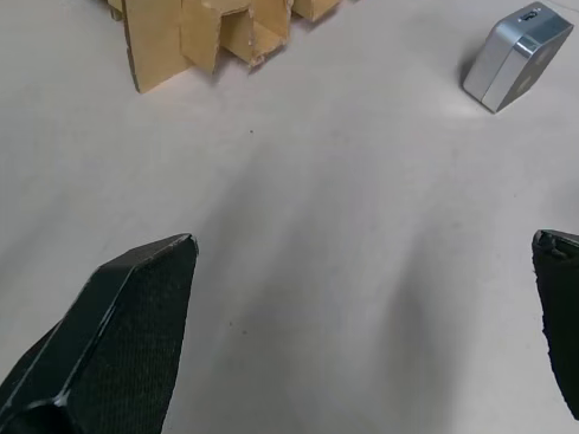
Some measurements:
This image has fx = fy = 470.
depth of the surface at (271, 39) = 21.8 centimetres.
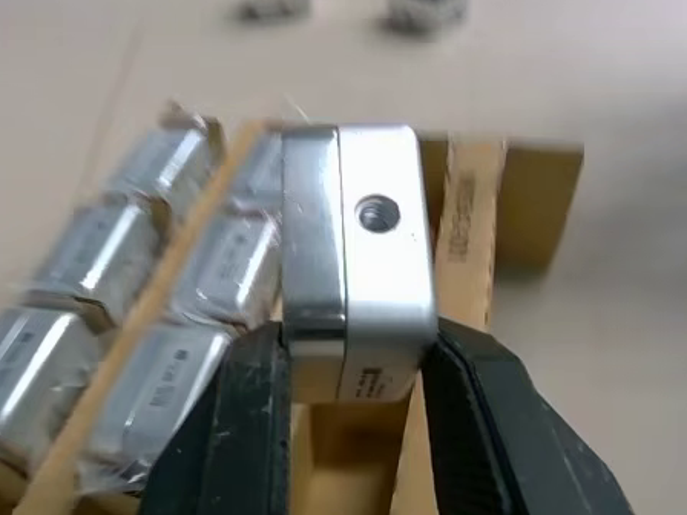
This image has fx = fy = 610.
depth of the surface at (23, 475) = 14.8 centimetres.
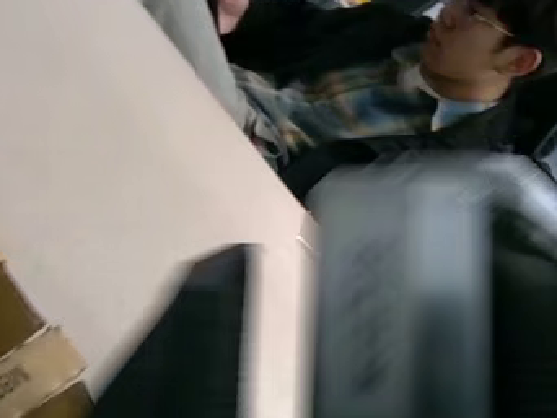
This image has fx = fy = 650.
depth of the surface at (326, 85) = 94.5 centimetres.
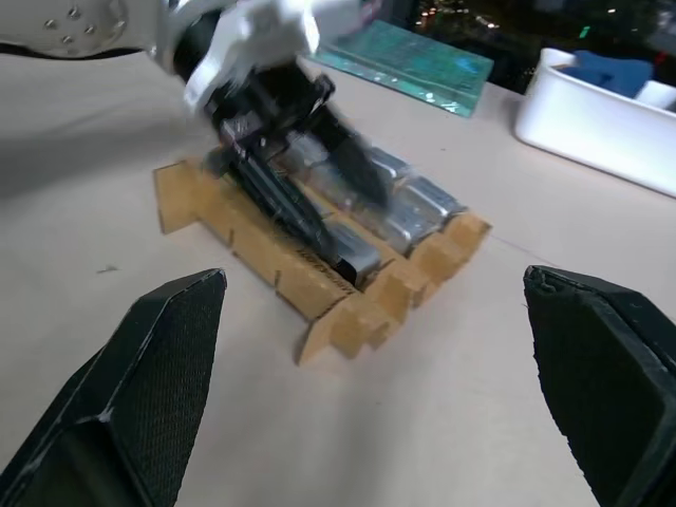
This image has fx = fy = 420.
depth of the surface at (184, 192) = 27.5 centimetres.
